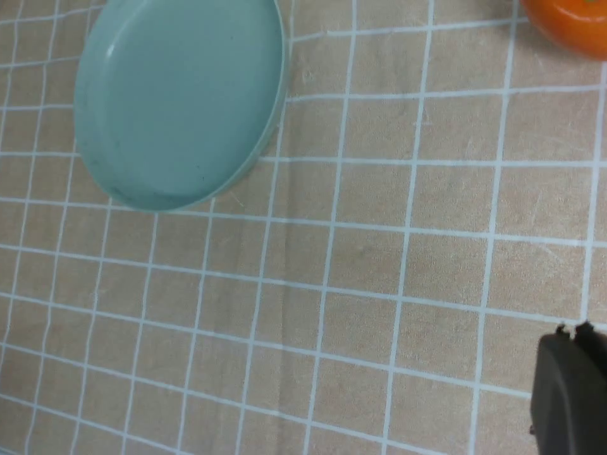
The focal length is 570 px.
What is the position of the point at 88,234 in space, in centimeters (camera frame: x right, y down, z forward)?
(-16.6, 0.6, 46.0)

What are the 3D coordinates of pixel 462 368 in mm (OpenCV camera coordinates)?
(84, 75, 299)

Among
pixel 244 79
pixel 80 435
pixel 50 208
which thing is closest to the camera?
pixel 244 79

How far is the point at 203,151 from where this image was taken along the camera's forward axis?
1.323 feet

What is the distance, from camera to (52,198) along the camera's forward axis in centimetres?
48.7

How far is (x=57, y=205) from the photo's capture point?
48.3cm

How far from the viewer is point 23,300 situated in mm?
490

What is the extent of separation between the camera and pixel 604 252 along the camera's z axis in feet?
0.89

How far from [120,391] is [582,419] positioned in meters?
0.39

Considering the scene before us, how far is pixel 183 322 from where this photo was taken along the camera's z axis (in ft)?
1.31

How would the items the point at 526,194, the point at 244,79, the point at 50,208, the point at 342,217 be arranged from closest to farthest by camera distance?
1. the point at 526,194
2. the point at 342,217
3. the point at 244,79
4. the point at 50,208

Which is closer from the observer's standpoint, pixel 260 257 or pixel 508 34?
pixel 508 34

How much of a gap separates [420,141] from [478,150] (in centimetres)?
3.5

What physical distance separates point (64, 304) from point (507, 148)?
1.150ft

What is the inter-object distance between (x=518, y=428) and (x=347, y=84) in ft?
0.72

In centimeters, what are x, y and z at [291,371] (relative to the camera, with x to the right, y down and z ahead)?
(-0.7, 8.9, 35.2)

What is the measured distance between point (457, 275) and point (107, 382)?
0.887 ft

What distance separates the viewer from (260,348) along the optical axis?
366mm

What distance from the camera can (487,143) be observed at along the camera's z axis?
309 millimetres

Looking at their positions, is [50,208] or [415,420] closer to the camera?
[415,420]

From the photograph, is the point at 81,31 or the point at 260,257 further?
the point at 81,31

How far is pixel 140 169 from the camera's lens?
1.413 feet

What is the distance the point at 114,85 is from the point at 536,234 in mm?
326
